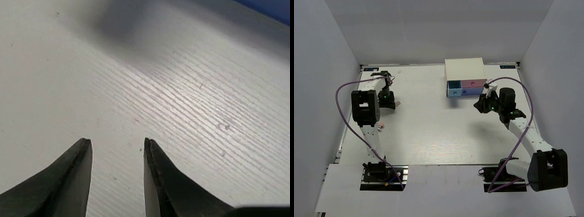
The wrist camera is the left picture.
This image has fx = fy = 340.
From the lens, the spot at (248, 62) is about 0.291 metres away.
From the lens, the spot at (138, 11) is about 0.313 metres away.
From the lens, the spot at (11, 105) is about 0.312 metres away.
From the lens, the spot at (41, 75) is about 0.314 metres away.
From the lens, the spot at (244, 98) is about 0.286 metres away.
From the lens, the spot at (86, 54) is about 0.312 metres away.
